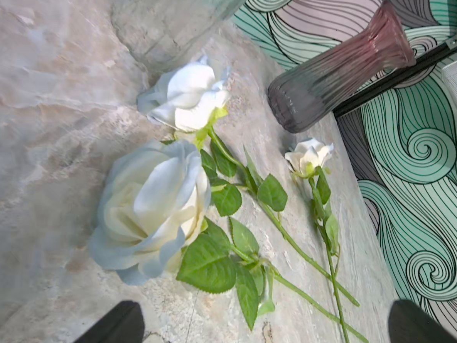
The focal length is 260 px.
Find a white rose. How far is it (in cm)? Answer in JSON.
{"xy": [155, 200], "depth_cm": 14.6}
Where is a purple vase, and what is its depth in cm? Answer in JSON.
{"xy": [309, 89], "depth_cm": 42.0}
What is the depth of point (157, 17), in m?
0.223
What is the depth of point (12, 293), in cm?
12.6
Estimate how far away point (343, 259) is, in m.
0.460
